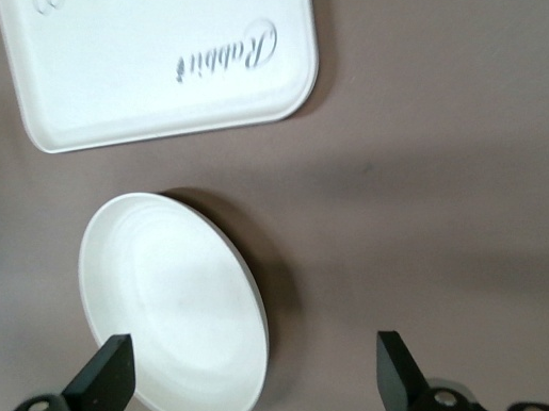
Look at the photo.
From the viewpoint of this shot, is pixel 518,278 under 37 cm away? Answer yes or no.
yes
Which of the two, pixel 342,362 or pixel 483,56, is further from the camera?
pixel 342,362
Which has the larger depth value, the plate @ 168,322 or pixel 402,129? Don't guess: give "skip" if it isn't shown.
plate @ 168,322
